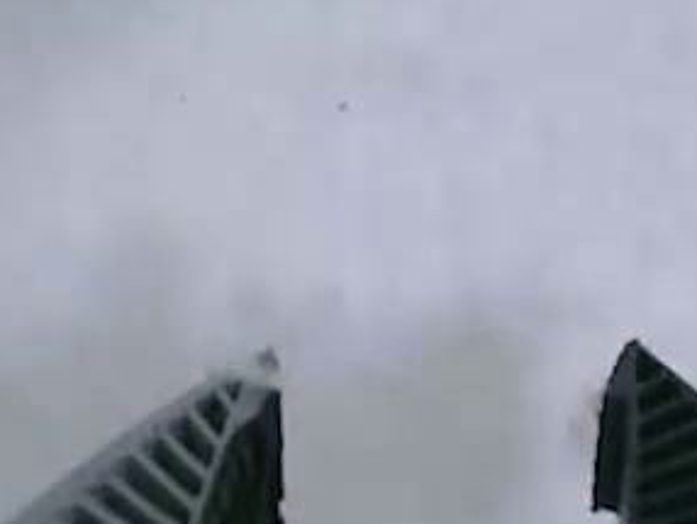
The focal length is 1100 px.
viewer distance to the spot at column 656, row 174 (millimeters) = 169
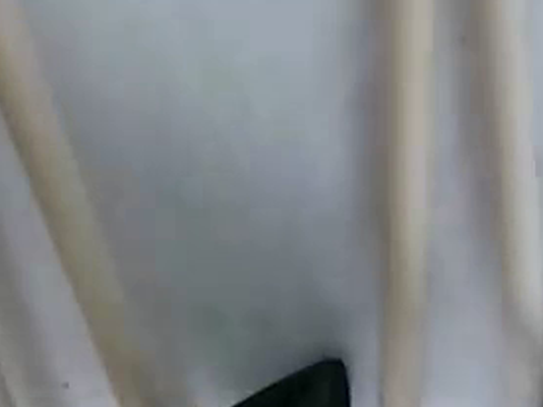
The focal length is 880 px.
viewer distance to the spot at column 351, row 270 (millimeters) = 129
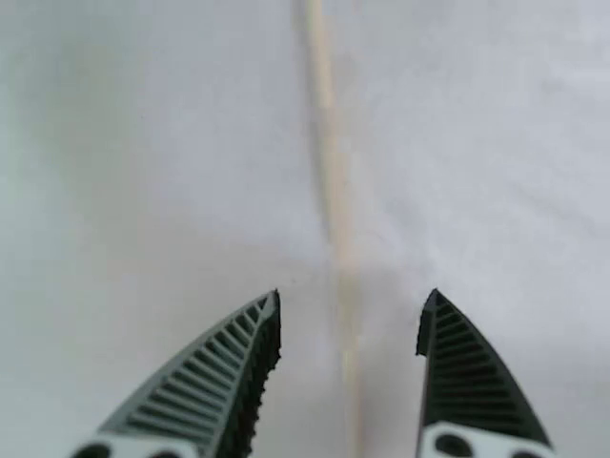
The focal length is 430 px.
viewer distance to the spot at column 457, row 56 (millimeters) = 127
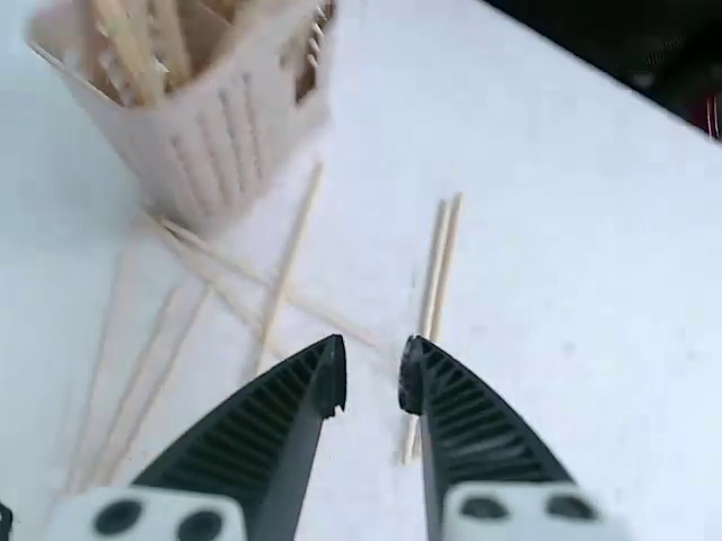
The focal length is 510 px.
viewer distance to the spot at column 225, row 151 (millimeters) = 284
